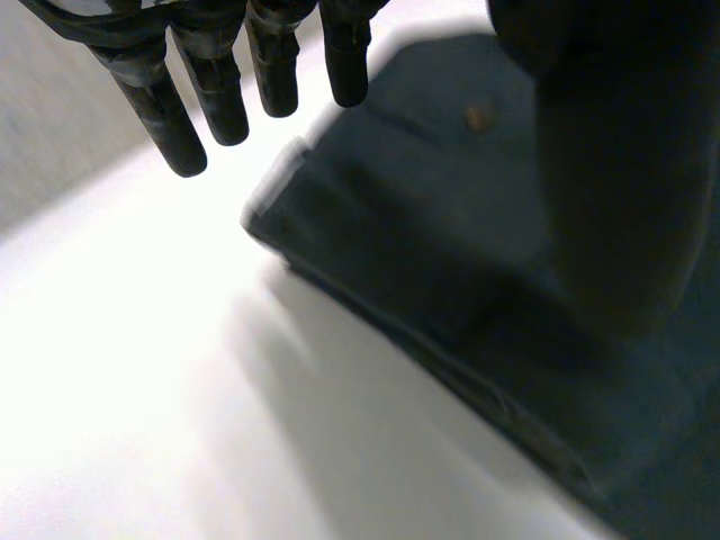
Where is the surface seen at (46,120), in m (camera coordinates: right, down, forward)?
(-0.397, -0.193, 0.552)

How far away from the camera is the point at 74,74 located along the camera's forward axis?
549 mm

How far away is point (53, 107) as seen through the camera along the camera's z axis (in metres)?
0.551

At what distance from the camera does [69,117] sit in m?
0.564

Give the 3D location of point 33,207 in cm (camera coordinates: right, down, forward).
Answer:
(-43.3, -8.8, 57.8)

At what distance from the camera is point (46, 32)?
51.9 cm

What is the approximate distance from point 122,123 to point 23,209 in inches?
6.73

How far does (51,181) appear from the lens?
580 mm

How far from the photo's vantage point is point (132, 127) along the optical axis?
1.993 ft

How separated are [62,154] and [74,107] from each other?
0.210 feet

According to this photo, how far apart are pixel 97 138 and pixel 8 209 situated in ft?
0.471

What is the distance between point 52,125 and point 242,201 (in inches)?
12.06

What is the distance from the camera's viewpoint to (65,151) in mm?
576

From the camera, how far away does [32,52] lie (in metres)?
0.519

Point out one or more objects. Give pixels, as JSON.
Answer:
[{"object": "shorts", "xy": [450, 260]}]
